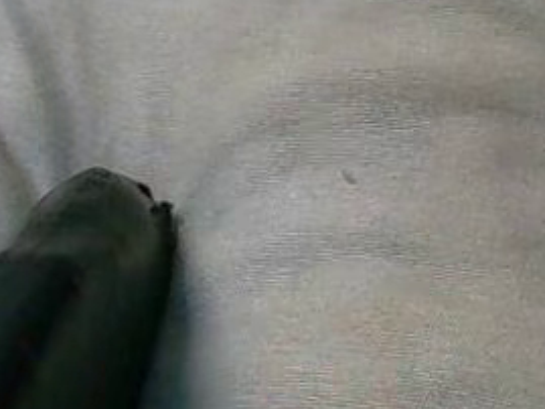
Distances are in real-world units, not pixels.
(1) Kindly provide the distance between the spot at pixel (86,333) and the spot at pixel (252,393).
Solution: 16 millimeters
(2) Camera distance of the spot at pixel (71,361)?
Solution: 74 millimeters
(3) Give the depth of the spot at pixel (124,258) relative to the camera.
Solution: 85 millimeters
